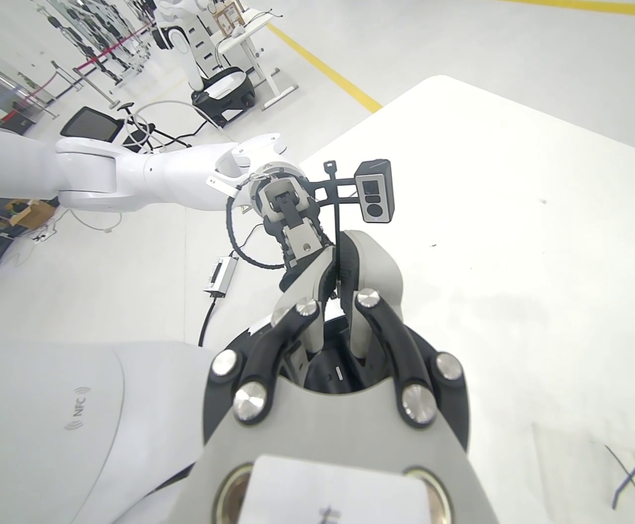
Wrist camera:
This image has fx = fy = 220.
Q1. Range to the point at (x=512, y=315)? I need it in feet.
A1. Approximately 1.1 ft.

Q2. From the camera's point of view, which is nearer: the point at (x=410, y=165) or the point at (x=82, y=281)?
A2. The nearer one is the point at (x=410, y=165).

Q3. Need the farther of the point at (x=165, y=408) and the point at (x=231, y=16) from the camera.
A3. The point at (x=231, y=16).

Q4. Give me the depth of the point at (x=434, y=30). I need it in feet.
A4. About 6.7 ft from the camera.

Q5. the depth at the point at (x=128, y=271)? I need it in feet.
A5. It's 6.4 ft away.

